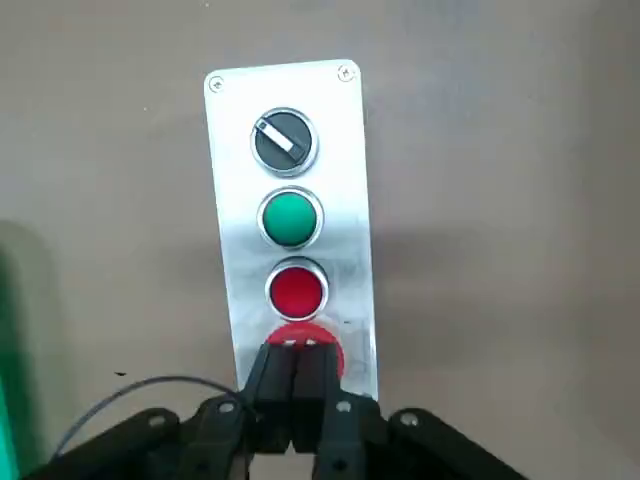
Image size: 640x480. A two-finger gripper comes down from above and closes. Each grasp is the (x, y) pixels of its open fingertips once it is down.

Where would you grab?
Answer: [[239, 266], [351, 257]]

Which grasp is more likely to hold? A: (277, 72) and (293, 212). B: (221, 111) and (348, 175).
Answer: B

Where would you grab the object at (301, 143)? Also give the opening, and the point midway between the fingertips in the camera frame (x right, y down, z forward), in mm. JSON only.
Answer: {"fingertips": [[238, 177], [333, 108]], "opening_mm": 51, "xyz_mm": [-17, -44, 170]}

